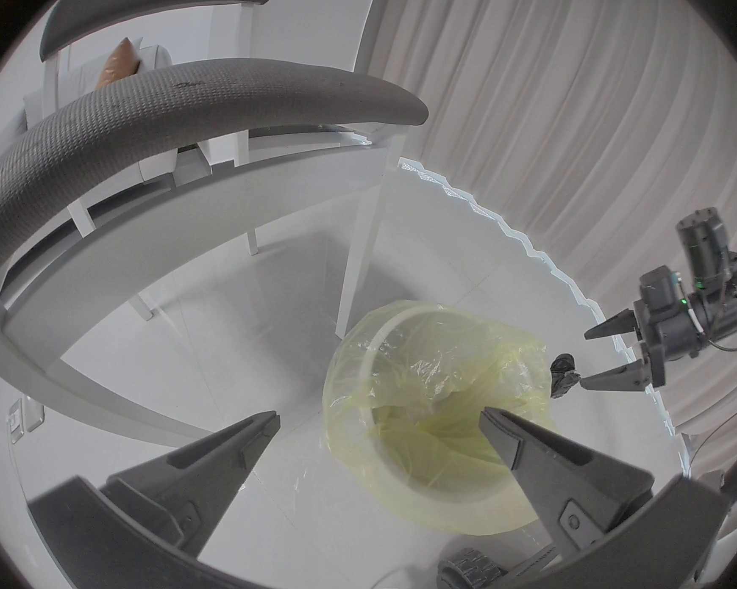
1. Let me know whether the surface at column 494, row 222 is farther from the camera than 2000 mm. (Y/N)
N
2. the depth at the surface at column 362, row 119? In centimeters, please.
Somewhere near 12.9 cm.
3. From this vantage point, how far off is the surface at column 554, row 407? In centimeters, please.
About 47.4 cm.
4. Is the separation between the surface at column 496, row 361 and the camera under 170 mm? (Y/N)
N
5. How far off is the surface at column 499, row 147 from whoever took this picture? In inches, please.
Somewhere near 38.9 in.
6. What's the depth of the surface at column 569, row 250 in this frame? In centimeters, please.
The surface at column 569, row 250 sits about 89.7 cm away.
